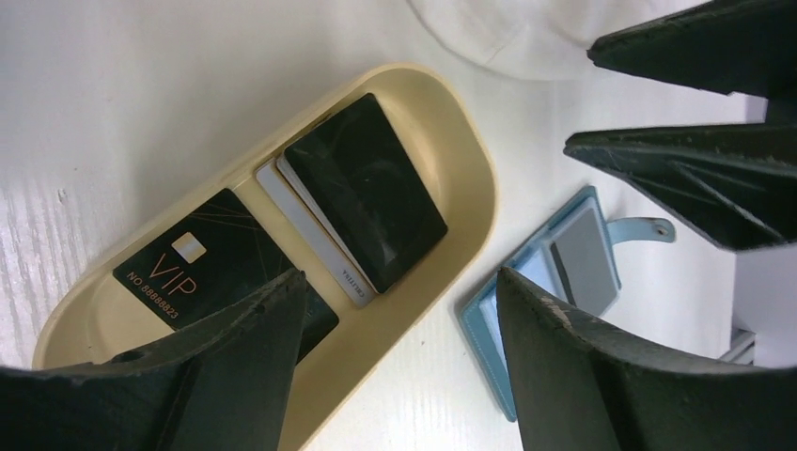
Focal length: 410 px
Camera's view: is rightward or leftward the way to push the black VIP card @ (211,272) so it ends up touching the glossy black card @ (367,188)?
rightward
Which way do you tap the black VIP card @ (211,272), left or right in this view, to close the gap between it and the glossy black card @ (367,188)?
right
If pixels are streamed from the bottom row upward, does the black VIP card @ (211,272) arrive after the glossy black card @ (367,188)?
no
